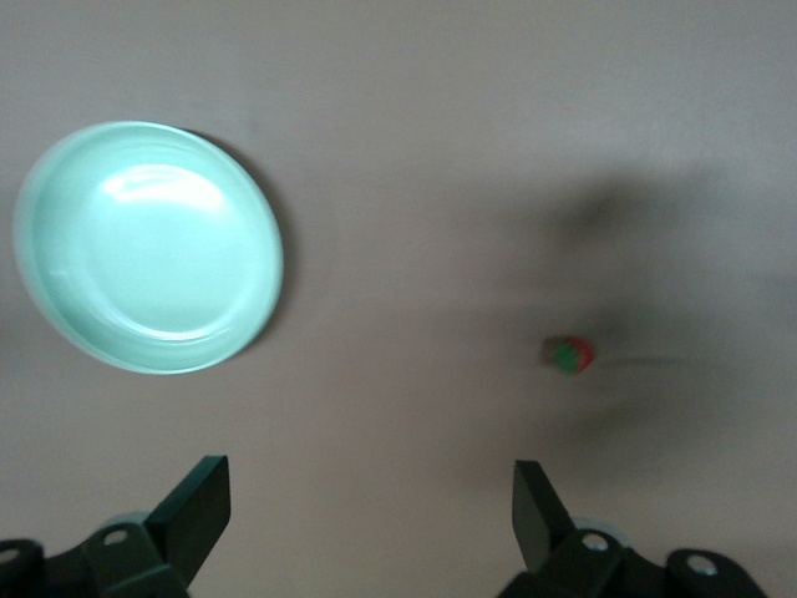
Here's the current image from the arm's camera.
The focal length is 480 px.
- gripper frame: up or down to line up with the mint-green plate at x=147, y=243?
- Move the gripper up.
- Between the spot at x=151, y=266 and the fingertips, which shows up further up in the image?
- In the image, the spot at x=151, y=266 appears further up.
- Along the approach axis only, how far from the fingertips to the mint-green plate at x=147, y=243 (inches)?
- 9.3 in.
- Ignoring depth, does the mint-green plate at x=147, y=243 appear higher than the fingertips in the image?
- Yes.
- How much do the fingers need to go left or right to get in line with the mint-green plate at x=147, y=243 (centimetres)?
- Close to 19.9 cm to the left.
